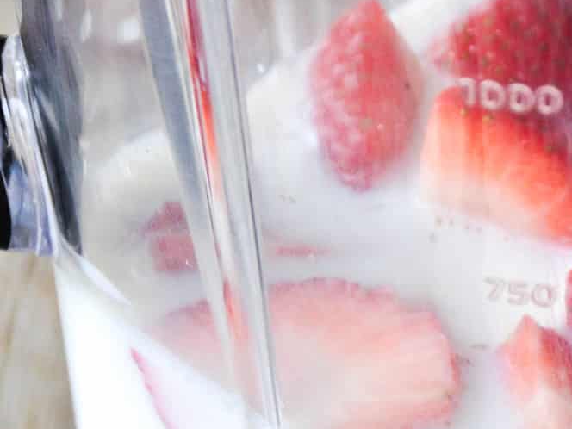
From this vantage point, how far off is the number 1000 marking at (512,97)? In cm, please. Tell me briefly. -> Roughly 33.7 cm.
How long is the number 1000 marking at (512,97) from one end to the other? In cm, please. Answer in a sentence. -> My estimate is 1.2 cm.
